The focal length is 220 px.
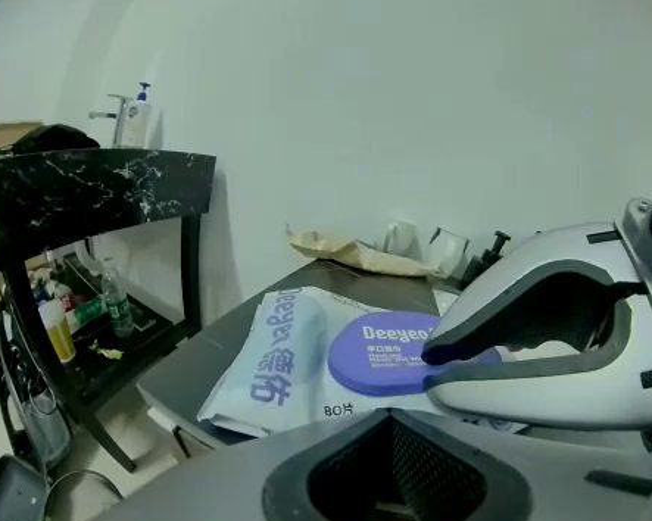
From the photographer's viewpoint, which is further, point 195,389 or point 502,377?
point 195,389

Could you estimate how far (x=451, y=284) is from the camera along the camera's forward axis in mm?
392

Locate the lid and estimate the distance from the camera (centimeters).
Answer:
(373, 348), 12.2 centimeters

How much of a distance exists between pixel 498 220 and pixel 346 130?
0.38 meters

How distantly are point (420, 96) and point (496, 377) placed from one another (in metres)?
0.53

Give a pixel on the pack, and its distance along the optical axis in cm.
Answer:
(273, 364), 9.5 cm

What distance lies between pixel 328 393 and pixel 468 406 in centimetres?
6.2

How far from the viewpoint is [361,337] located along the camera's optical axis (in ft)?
0.42

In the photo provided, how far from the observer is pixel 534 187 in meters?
0.34

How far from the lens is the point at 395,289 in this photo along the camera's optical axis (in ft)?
0.95

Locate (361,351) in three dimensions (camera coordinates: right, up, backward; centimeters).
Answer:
(1.9, -5.2, -11.9)

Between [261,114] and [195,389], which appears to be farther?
[261,114]

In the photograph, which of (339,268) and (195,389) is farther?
(339,268)

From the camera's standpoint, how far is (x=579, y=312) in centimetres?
5.9

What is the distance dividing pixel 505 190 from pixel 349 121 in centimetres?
35.9

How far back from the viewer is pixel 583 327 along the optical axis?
57 mm

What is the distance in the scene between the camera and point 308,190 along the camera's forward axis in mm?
519

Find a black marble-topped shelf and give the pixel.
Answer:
(87, 195)

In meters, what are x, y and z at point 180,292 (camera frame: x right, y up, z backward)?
(-0.492, -0.088, -0.716)

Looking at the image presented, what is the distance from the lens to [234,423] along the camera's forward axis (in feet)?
0.23
